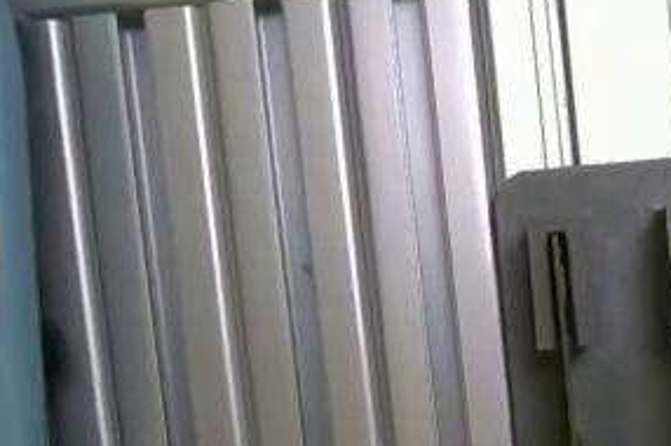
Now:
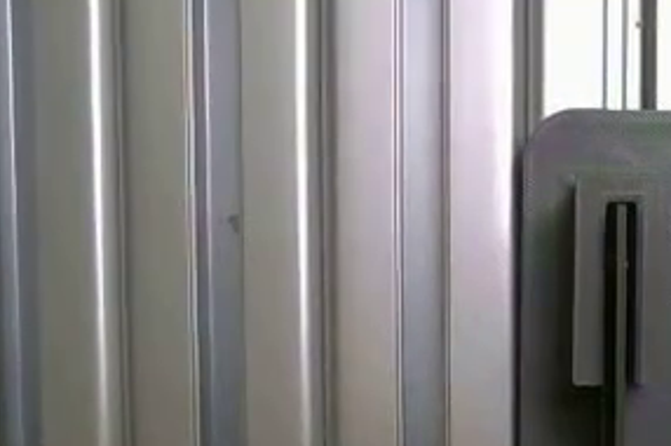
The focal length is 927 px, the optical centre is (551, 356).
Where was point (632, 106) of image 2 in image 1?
[566, 164]
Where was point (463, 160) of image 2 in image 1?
[455, 212]
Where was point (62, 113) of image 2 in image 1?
[188, 210]
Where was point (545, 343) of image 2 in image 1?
[522, 328]
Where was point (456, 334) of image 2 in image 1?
[463, 328]
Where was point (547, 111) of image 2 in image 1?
[508, 174]
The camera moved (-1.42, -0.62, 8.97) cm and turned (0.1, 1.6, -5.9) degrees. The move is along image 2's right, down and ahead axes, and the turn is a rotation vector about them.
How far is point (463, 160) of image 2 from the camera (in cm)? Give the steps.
Match in image 1: (455, 212)
Lens distortion: small
Corrected for the turn = (455, 212) rotated by (-0.1, -1.6, 5.9) degrees = (444, 203)
Disparity in y = 203 - 160 = 43 px
Pixels from centre = 203 - 356 = -153 px
Depth = (focal length * move down - pixels from centre * move ahead) / disparity = (927 * (-0.62) - (-153) * 8.97) / 43 = (-574.74 - (-1372.41)) / 43 = 797.67 / 43 = 18.6 cm
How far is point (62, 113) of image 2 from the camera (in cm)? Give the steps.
Match in image 1: (188, 210)
Lens distortion: small
Corrected for the turn = (188, 210) rotated by (-0.1, -1.6, 5.9) degrees = (175, 172)
Disparity in x = 175 - 62 = 113 px
Pixels from centre = 175 - 551 = -376 px
Depth = (focal length * move right - pixels from centre * move ahead) / disparity = (927 * (-1.42) - (-376) * 8.97) / 113 = (-1316.34 - (-3372.72)) / 113 = 2056.38 / 113 = 18.2 cm
